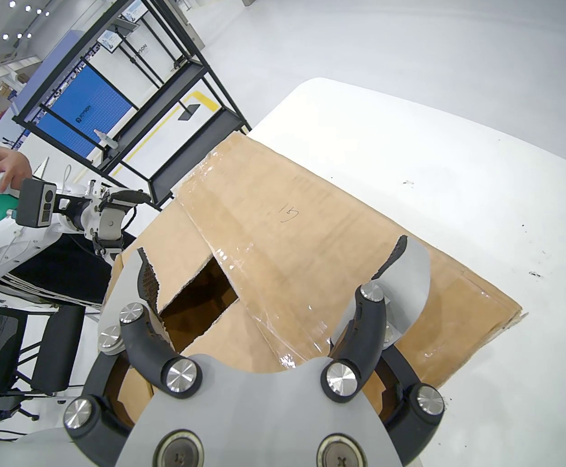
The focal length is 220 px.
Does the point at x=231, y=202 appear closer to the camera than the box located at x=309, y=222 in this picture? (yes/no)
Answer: no
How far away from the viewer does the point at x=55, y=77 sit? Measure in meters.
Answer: 0.746 m
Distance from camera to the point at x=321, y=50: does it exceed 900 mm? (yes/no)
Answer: yes
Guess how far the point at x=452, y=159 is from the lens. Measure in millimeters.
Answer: 304 mm
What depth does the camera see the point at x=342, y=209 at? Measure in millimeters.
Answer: 152 mm
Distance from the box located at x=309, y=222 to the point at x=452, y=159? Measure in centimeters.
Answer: 27.5 cm
